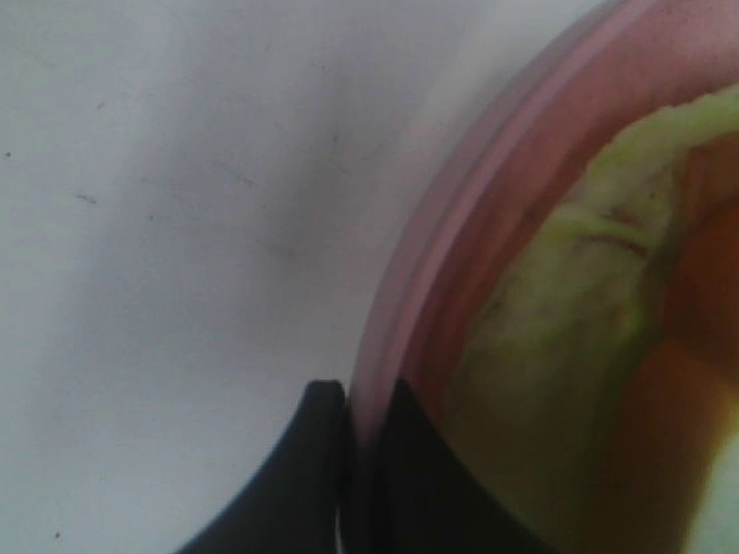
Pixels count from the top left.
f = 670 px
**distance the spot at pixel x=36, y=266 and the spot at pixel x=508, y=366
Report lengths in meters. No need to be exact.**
0.13

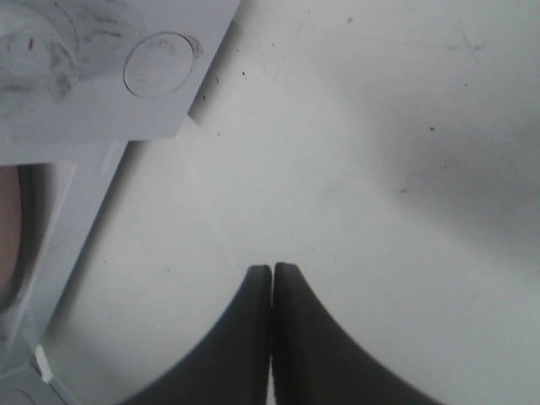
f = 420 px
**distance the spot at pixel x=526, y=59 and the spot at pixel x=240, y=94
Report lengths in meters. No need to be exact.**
0.14

